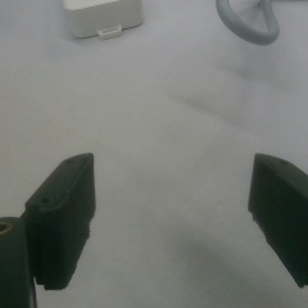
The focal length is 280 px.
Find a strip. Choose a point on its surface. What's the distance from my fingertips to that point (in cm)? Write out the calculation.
Where the fingertips would meet: pixel (170, 170), depth ≈ 11.2 cm
Strip: pixel (104, 17), depth ≈ 24.9 cm
Forward = object depth − fingertip depth = 24.9 − 11.2 = 13.7 cm
Right of the fingertips ≈ -4.8 cm
Down from the fingertips ≈ -12.9 cm
Distance = √(forward² + right² + down²) = √(13.7² + (-4.8)² + (-12.9)²) = 19.4 cm
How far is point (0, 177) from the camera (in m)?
0.172
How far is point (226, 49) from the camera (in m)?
0.230
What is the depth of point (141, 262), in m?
0.134
